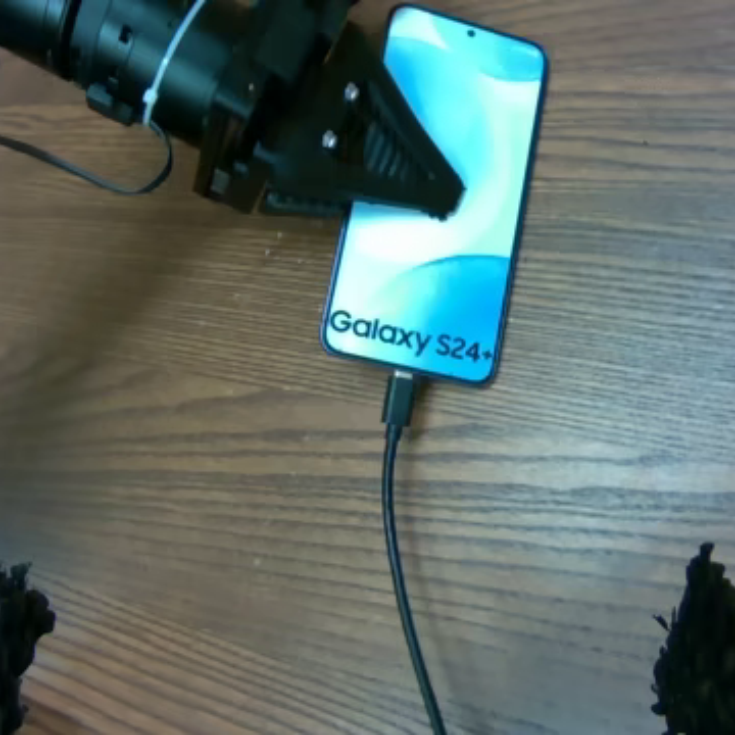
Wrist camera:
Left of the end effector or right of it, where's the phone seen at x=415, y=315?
right
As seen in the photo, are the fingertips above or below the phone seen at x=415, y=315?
below
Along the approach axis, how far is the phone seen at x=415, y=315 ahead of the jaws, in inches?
7.9 in
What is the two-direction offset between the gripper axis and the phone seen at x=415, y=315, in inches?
right by 0.9 in; down by 1.2 in
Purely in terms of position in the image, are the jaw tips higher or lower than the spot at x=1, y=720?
higher
